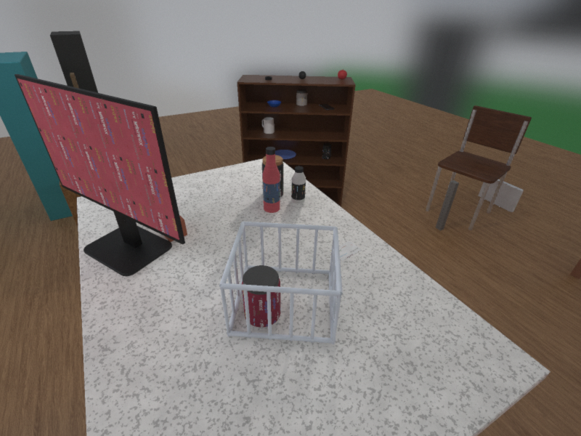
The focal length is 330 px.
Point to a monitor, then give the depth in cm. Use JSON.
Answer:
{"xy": [110, 167], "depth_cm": 81.0}

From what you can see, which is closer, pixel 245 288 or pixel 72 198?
pixel 245 288

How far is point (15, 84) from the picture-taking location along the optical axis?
218.5 cm

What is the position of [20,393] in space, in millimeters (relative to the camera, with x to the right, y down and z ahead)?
(-1274, 828, 1545)

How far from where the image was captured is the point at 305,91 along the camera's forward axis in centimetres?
256.3

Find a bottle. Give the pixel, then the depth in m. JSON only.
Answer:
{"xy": [298, 186], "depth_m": 1.184}

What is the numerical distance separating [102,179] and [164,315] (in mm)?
395

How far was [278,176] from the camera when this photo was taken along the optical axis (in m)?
1.106

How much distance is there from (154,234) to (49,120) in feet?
1.341

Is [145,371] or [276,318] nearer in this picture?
[145,371]

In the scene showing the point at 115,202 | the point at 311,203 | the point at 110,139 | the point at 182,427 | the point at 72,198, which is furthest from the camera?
the point at 72,198

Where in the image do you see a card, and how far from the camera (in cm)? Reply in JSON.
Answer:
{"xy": [348, 250], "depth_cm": 100.2}

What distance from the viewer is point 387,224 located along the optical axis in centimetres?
274.4

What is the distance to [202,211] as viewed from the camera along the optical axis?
117.4 centimetres

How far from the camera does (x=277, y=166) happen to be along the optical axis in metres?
1.177

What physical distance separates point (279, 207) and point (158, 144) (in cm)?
58.5

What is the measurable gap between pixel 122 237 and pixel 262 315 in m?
0.567

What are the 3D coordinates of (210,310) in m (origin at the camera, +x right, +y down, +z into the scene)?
(-0.197, 0.227, 0.804)

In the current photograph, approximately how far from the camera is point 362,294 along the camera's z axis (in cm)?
85.4

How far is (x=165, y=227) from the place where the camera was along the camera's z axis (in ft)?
2.653
